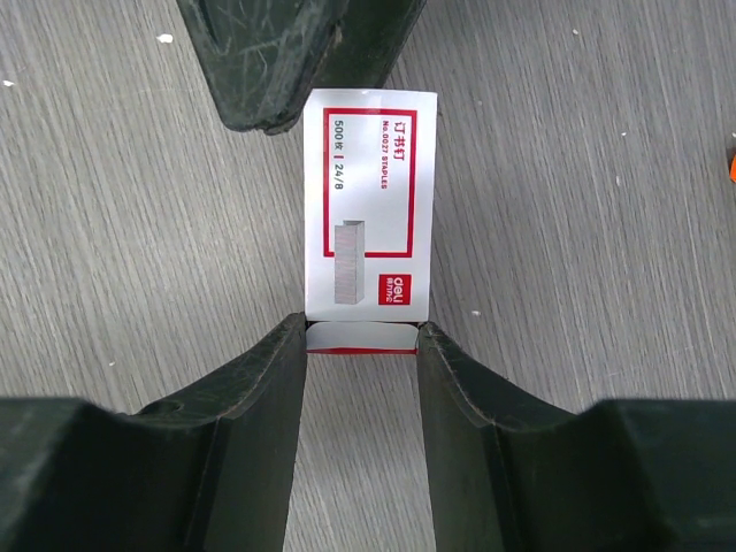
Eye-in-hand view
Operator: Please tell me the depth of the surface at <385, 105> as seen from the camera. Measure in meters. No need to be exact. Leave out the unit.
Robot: 0.13
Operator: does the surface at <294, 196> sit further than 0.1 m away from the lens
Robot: Yes.
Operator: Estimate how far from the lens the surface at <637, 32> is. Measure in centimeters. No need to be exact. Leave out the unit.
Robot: 20
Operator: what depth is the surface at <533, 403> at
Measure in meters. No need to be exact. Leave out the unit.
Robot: 0.08
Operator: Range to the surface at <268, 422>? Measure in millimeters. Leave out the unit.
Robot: 86
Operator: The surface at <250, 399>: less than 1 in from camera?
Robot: No.
